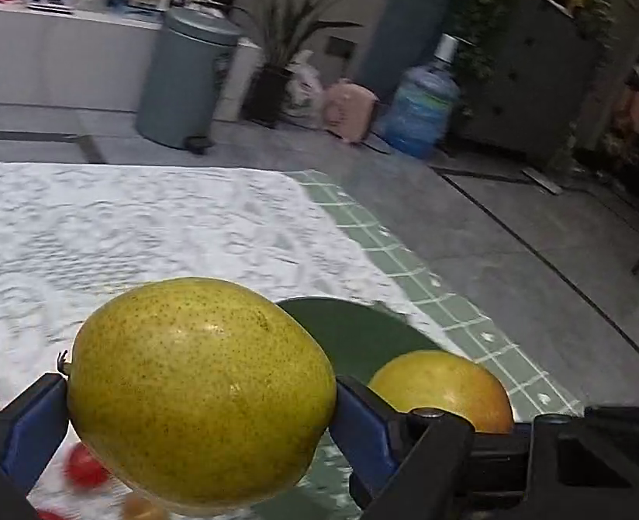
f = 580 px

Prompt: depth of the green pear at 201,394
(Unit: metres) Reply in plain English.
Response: In camera coordinates, the green pear at 201,394 has a depth of 0.1 metres.

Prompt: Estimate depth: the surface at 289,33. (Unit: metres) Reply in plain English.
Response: In this image, the depth of the surface at 289,33 is roughly 2.1 metres.

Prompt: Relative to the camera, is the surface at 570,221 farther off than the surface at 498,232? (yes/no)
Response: yes

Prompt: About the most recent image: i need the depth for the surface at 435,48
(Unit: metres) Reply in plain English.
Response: From the look of it, the surface at 435,48 is 2.8 metres from the camera.

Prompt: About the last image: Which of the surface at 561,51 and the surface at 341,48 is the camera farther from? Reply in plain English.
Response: For the surface at 561,51 versus the surface at 341,48, the deeper object is the surface at 561,51.

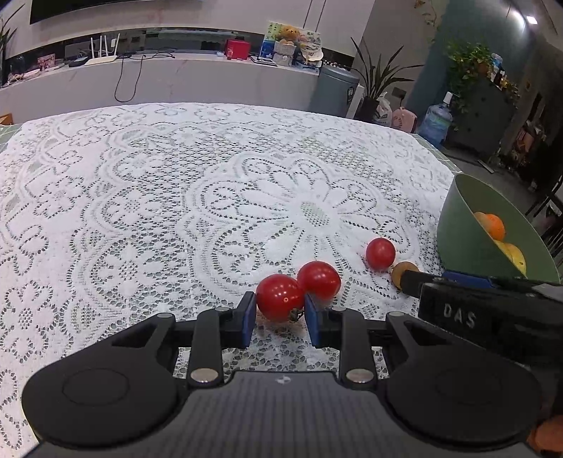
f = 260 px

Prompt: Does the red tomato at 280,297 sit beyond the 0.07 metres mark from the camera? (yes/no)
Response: yes

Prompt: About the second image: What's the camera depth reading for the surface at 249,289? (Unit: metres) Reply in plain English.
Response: The surface at 249,289 lies at roughly 0.2 metres from the camera.

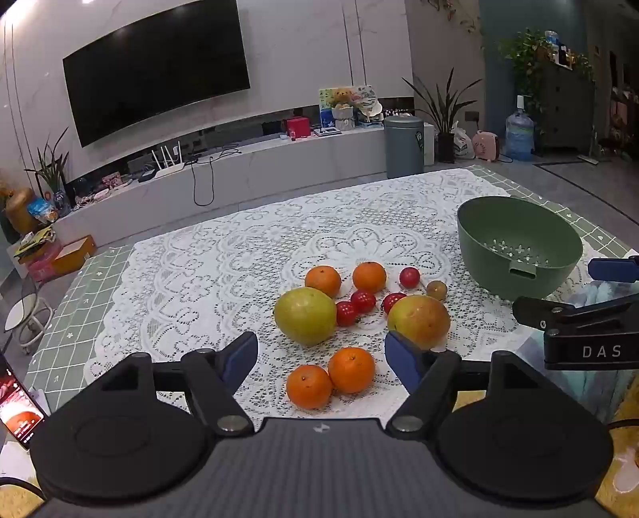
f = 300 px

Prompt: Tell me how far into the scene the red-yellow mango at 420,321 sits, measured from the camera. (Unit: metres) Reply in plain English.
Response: The picture puts the red-yellow mango at 420,321 at a depth of 0.3 metres.

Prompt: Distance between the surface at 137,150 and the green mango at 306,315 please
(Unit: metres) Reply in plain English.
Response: The actual distance between the surface at 137,150 and the green mango at 306,315 is close to 2.0 metres.

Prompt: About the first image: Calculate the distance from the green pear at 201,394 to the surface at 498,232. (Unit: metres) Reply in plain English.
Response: The surface at 498,232 lies at a distance from the green pear at 201,394 of about 2.3 metres.

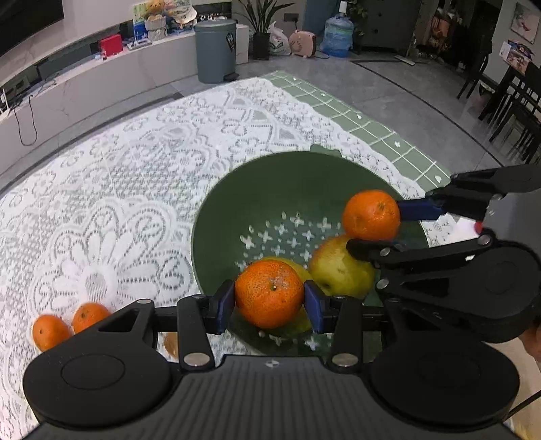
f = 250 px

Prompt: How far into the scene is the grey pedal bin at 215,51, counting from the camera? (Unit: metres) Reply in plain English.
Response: Seen from the camera, the grey pedal bin at 215,51 lies at a depth of 1.2 metres.

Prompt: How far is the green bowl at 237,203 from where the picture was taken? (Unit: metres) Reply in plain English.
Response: The depth at the green bowl at 237,203 is 0.2 metres.

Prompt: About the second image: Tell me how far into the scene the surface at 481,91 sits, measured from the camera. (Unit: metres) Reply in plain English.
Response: The estimated depth of the surface at 481,91 from the camera is 1.9 metres.

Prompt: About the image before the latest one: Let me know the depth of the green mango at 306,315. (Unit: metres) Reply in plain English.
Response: The distance between the lens and the green mango at 306,315 is 0.3 metres.

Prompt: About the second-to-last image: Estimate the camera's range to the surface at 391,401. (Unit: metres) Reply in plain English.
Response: From the lens, the surface at 391,401 is about 0.3 metres away.

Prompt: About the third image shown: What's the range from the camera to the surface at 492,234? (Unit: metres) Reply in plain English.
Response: The distance from the camera to the surface at 492,234 is 0.4 metres.

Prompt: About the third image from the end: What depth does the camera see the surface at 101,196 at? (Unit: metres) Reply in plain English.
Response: Seen from the camera, the surface at 101,196 lies at a depth of 0.2 metres.

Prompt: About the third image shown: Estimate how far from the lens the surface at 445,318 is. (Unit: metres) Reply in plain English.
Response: The picture puts the surface at 445,318 at a depth of 0.3 metres.

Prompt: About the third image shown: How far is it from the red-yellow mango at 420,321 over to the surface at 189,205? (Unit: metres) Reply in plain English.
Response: The distance separating the red-yellow mango at 420,321 and the surface at 189,205 is roughly 1.8 metres.

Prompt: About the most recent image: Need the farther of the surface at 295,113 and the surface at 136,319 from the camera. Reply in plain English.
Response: Out of the surface at 295,113 and the surface at 136,319, the one further from the camera is the surface at 295,113.

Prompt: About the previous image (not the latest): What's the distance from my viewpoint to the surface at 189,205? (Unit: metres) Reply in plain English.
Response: The surface at 189,205 is at a depth of 1.7 metres.

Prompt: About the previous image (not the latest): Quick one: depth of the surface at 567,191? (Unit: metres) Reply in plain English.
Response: The estimated depth of the surface at 567,191 from the camera is 1.5 metres.

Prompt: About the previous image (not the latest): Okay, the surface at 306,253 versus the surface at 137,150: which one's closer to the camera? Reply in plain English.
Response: Looking at the surface at 306,253 and the surface at 137,150, the camera sits closer to the surface at 306,253.

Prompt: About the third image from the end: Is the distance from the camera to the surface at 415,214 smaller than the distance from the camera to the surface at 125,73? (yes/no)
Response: yes

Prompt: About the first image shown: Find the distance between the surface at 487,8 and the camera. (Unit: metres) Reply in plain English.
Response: The estimated depth of the surface at 487,8 from the camera is 2.6 metres.

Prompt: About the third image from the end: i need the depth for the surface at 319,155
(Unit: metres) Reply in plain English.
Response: The distance from the camera to the surface at 319,155 is 0.4 metres.

